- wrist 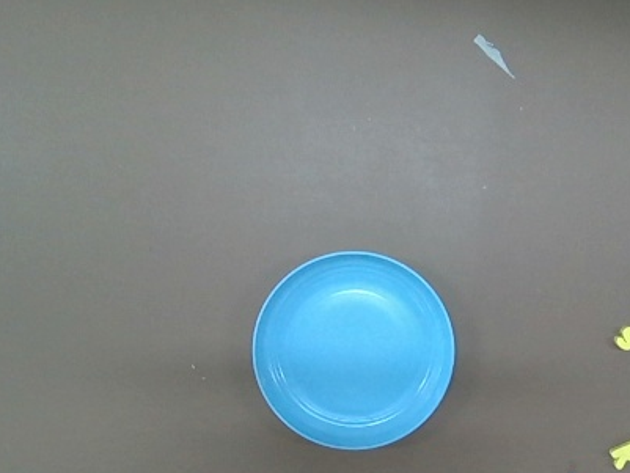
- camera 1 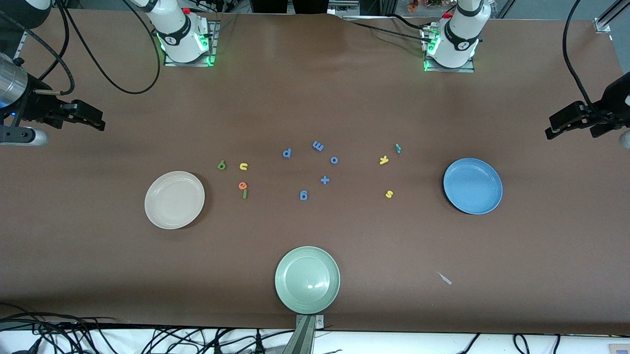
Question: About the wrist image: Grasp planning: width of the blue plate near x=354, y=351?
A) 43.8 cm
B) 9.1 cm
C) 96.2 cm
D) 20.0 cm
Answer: D

